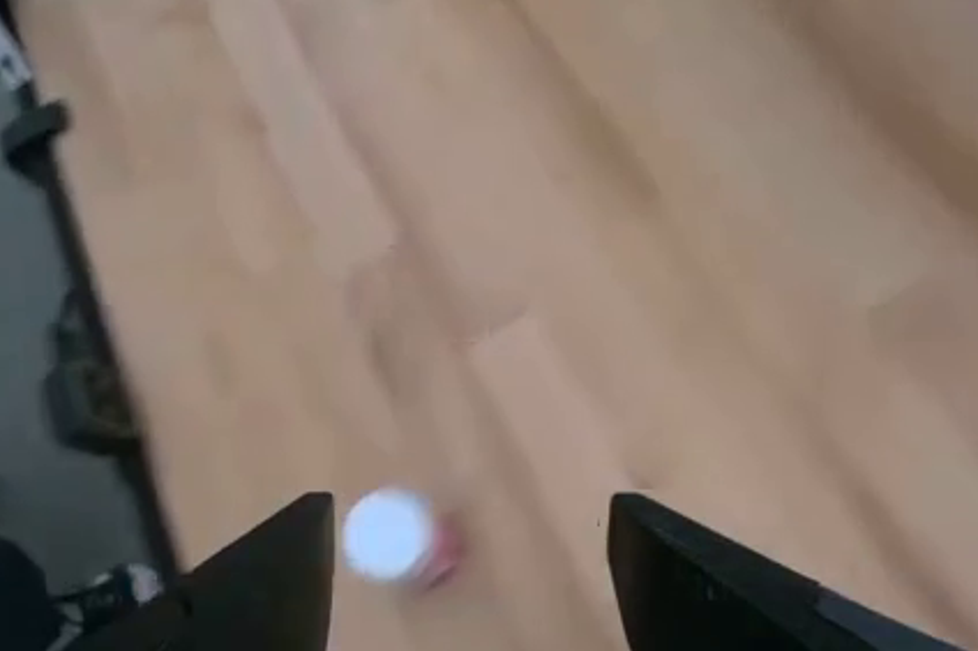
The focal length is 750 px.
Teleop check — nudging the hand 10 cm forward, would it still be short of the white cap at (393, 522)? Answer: Yes
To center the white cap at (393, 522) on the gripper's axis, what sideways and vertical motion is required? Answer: Left: 1.8 cm; down: 11.0 cm
